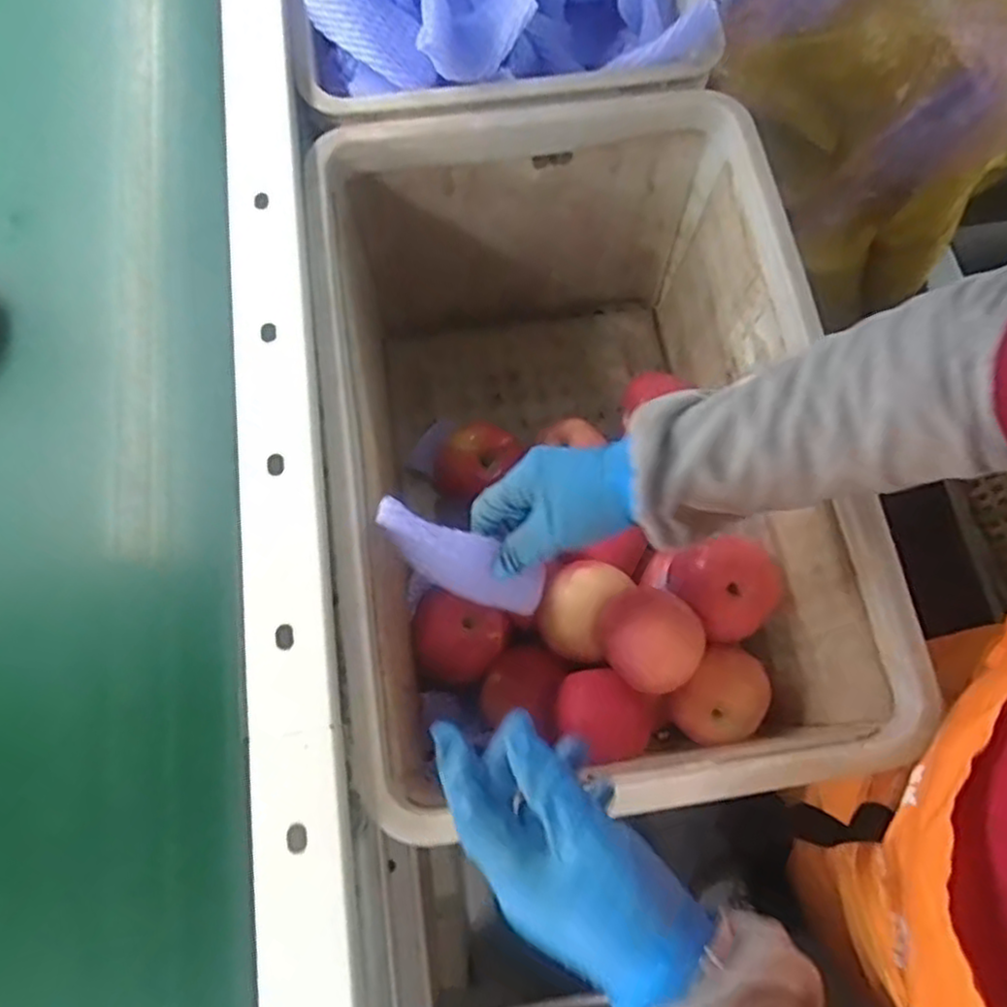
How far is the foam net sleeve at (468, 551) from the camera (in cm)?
50.7
